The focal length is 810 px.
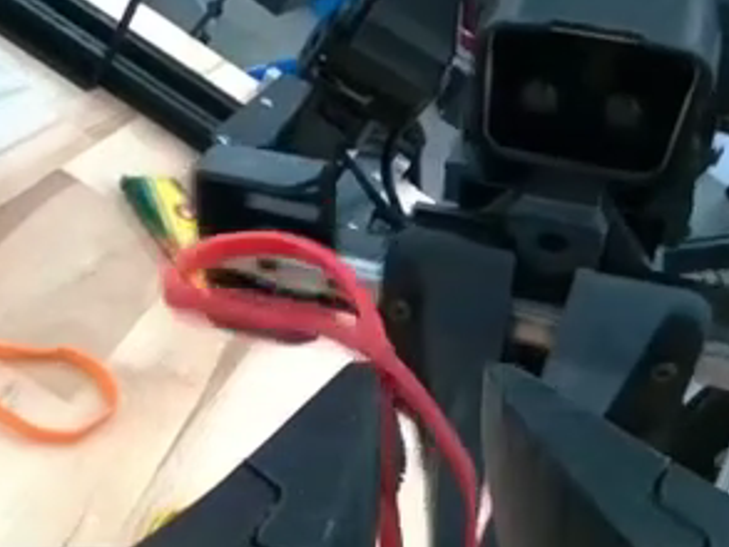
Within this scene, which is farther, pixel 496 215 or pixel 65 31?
pixel 65 31

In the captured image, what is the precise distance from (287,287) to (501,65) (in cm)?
7.9

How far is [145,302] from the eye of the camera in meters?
0.417

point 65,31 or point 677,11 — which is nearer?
point 677,11

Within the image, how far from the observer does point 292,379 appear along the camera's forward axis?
43.6cm

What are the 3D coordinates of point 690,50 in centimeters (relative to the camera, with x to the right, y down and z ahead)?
(6.4, -4.4, 15.8)

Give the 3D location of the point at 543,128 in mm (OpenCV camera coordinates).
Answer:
(41, -33, 184)

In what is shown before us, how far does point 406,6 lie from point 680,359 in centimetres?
37.8

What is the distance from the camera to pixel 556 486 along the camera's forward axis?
7.6 cm

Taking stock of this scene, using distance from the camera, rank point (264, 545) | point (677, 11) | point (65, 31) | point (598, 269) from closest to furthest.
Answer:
point (264, 545) < point (677, 11) < point (598, 269) < point (65, 31)

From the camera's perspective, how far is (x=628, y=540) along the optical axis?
0.061 m

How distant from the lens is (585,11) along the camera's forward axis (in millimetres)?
163

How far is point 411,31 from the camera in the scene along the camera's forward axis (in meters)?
0.504

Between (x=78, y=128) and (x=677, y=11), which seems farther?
(x=78, y=128)

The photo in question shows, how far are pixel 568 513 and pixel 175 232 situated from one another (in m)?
0.405

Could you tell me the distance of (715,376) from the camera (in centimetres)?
19.0

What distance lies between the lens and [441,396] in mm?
176

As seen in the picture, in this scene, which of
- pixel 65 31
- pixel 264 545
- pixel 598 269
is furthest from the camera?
pixel 65 31

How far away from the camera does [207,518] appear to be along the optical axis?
0.214 ft

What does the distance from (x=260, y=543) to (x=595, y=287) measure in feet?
0.420

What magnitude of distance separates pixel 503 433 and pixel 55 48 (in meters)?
0.542

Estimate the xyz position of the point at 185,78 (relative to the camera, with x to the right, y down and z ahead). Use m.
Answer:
(-0.135, -0.147, 0.605)

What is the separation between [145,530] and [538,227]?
8.25 inches
